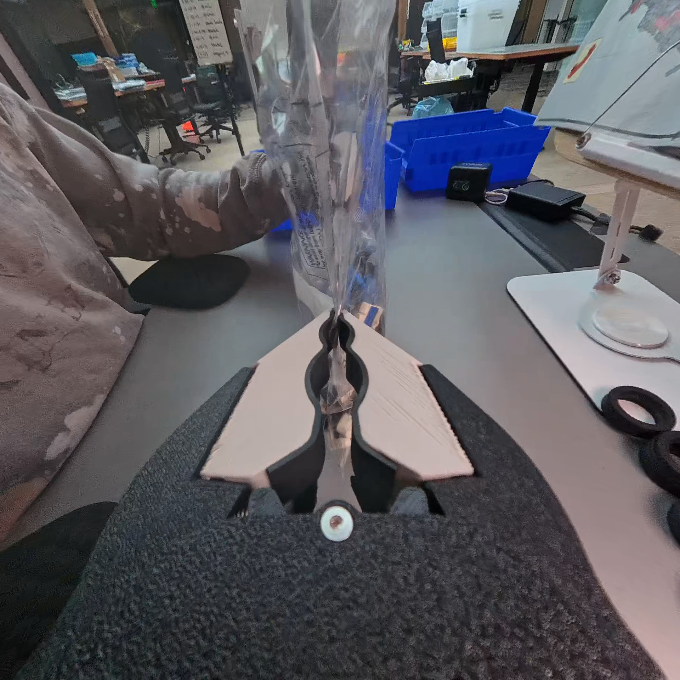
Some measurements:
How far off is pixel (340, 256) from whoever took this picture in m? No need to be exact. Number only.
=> 0.13
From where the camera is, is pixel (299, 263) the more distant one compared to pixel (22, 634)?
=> No.
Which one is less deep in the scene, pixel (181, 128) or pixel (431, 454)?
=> pixel (431, 454)
